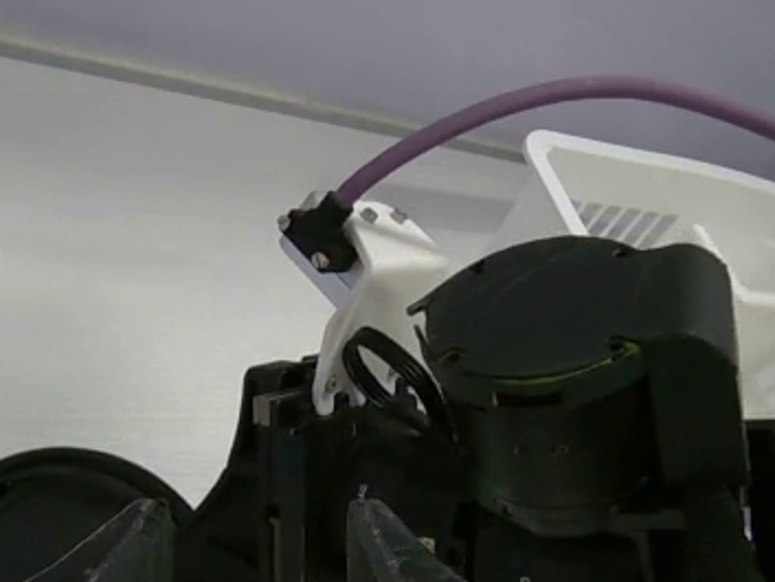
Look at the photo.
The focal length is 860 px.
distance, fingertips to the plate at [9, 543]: 298 mm.
